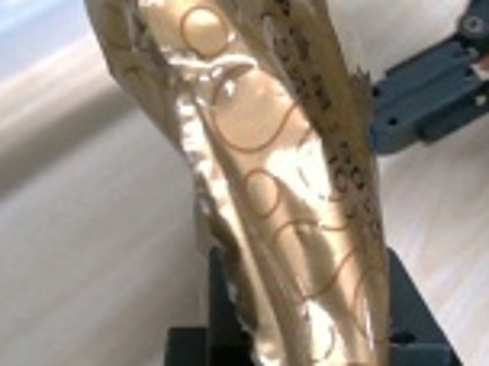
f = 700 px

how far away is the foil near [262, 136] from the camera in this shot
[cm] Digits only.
7.3
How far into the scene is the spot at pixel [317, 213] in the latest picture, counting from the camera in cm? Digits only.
7.3
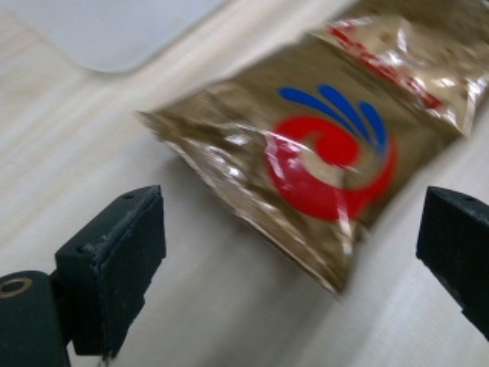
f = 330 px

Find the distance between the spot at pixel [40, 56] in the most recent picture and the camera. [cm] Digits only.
16.9
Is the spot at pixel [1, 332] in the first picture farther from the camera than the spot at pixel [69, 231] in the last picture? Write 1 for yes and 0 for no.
1
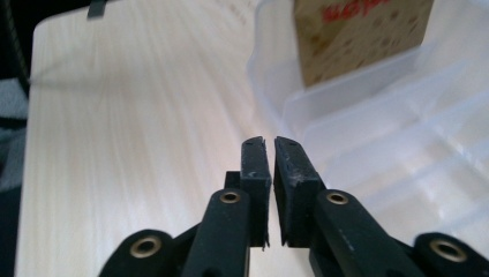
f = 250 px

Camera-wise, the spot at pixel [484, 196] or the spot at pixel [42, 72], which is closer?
spot at pixel [484, 196]
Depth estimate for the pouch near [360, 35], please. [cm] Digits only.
17.7
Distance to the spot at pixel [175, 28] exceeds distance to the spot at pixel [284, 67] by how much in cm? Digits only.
6.2
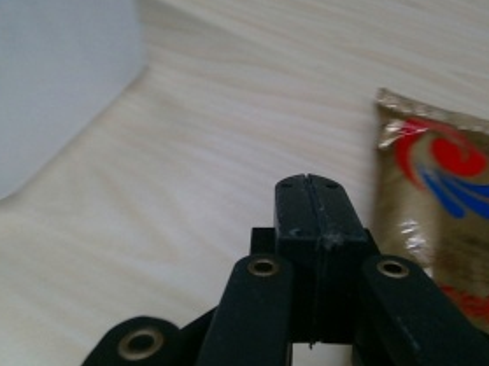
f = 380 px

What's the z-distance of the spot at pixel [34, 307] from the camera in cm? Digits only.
17.8
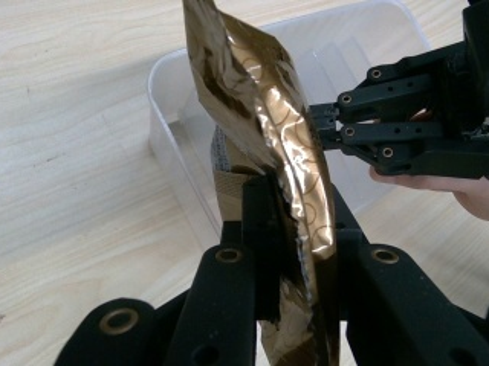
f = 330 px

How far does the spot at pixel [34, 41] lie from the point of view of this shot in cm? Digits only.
25.0
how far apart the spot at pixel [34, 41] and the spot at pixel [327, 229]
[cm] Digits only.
27.3
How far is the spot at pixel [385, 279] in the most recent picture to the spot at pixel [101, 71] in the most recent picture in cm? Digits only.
26.4
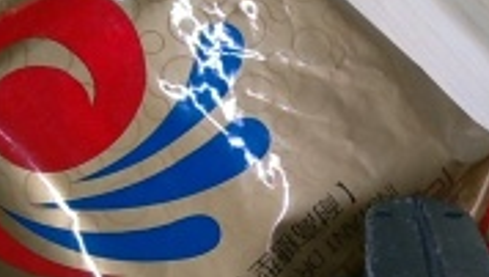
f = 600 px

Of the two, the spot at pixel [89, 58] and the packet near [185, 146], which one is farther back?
spot at pixel [89, 58]
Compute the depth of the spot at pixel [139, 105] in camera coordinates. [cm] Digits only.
9.7
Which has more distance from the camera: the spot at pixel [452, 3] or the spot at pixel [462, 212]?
spot at pixel [452, 3]
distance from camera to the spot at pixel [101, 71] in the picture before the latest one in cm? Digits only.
26.2
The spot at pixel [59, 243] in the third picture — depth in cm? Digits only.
18.9
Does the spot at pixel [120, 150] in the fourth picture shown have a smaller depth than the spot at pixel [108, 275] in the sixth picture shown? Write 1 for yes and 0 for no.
0
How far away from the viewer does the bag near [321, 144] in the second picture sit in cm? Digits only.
12.9
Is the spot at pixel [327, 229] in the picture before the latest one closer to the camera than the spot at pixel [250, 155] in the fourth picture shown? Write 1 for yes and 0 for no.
1
